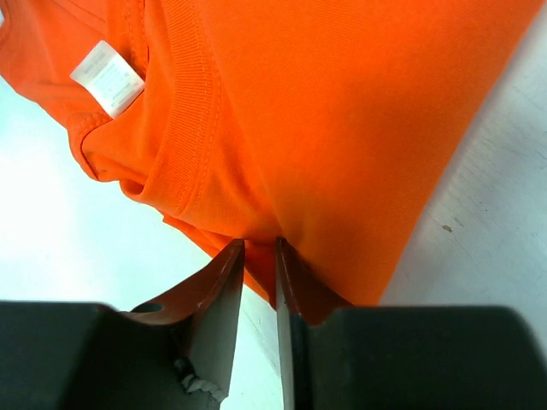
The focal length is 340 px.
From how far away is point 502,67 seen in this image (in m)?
0.101

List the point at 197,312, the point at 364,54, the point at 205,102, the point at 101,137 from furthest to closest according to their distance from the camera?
the point at 101,137 → the point at 205,102 → the point at 364,54 → the point at 197,312

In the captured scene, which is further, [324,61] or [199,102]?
[199,102]

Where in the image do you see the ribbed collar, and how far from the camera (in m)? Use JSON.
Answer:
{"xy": [192, 120], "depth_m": 0.137}

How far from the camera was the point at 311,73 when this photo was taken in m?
0.113

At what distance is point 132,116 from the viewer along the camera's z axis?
0.168 meters

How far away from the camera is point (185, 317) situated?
0.211 feet

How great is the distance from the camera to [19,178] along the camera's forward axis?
1.158ft

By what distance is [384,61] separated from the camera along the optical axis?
4.16 inches

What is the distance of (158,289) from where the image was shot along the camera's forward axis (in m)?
0.216

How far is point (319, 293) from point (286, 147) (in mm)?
57

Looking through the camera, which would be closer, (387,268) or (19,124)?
(387,268)

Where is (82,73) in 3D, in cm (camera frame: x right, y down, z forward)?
(-10.0, -7.1, 17.3)

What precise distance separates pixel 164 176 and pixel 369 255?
93 millimetres

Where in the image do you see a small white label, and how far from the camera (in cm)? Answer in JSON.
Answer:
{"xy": [106, 76], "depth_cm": 17.1}

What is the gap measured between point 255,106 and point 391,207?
2.38 inches

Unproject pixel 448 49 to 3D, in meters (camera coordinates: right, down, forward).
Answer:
(0.053, -0.049, 0.101)

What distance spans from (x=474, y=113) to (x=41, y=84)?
0.320 metres

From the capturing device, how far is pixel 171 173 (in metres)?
0.147
